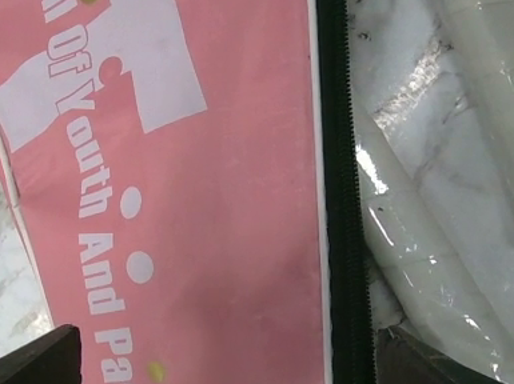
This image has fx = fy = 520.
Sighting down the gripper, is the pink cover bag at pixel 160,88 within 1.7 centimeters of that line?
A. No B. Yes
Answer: A. No
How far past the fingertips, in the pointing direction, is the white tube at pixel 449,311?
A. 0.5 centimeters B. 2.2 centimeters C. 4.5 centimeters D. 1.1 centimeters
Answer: B. 2.2 centimeters
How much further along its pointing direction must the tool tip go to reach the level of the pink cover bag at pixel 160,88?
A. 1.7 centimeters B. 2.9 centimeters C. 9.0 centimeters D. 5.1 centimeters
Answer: C. 9.0 centimeters
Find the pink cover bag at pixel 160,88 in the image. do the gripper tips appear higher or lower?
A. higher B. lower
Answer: B. lower
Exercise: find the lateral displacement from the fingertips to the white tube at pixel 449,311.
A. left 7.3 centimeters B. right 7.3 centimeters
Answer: B. right 7.3 centimeters
